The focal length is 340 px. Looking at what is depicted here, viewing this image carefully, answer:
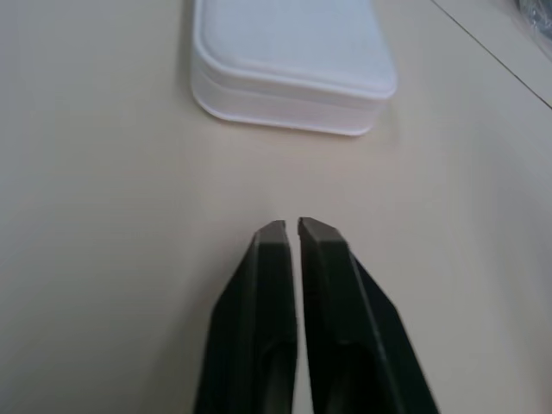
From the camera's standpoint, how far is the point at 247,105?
0.13m

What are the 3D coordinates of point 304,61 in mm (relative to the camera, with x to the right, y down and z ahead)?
(12, -52, 121)

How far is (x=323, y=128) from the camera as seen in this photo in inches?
5.68

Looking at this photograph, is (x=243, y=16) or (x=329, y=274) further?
(x=243, y=16)

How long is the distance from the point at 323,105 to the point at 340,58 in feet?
0.06

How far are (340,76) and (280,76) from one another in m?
0.02

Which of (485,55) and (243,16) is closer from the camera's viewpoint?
(243,16)

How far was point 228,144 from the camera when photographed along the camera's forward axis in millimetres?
131

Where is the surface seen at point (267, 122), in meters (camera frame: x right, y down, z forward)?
(-0.001, -0.034, 0.137)

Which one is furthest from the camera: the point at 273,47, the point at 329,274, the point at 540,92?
the point at 540,92

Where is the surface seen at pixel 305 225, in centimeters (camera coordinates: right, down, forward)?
(0.9, 0.5, 8.6)

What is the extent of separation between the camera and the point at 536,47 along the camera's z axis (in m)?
0.28

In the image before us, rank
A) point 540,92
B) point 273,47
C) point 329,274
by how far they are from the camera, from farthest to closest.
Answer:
point 540,92, point 273,47, point 329,274

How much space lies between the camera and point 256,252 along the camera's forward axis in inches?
2.88

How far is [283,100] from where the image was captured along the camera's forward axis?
5.00 inches

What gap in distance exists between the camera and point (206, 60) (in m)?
0.11

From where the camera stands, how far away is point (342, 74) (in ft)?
0.41

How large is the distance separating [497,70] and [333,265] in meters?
0.26

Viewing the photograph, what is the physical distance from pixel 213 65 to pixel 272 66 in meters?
0.02

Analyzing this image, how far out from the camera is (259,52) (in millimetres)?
117

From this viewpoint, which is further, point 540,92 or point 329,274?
point 540,92

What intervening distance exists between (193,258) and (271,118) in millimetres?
65

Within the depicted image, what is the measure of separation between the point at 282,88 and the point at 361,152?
0.05 m
